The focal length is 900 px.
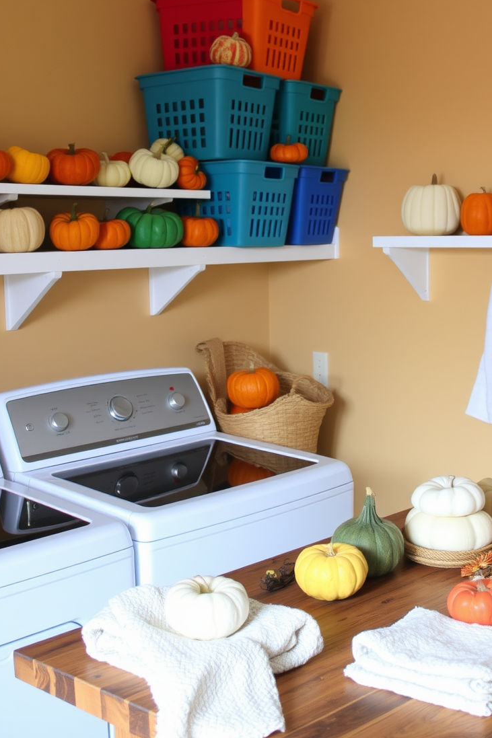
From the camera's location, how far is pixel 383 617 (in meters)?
1.42

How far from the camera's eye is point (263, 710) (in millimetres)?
1121

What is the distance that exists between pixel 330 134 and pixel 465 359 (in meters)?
0.92

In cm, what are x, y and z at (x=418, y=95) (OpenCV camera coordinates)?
(55, -86, 284)

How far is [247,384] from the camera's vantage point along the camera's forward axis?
9.29 feet

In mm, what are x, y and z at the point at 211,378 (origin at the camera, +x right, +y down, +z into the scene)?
(-114, 31, 2947)

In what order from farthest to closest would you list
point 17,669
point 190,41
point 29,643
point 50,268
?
point 190,41, point 50,268, point 29,643, point 17,669

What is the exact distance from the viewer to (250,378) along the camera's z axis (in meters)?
2.84

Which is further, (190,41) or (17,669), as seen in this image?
(190,41)

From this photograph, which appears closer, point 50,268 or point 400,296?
point 50,268

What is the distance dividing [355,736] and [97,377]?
1720 millimetres

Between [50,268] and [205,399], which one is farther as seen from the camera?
[205,399]

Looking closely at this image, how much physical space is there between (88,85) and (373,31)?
94 cm

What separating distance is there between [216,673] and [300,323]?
220 centimetres

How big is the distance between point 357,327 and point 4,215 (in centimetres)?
133

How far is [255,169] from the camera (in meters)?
2.73

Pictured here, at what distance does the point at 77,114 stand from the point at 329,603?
1.76 meters

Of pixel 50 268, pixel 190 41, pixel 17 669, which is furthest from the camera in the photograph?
pixel 190 41

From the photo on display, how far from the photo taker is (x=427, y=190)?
105 inches

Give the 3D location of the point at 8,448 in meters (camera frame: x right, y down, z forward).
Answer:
(-0.63, 0.21, 2.41)

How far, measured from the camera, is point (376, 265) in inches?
119

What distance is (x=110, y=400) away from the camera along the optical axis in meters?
2.64

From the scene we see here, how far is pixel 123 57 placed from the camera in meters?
2.78
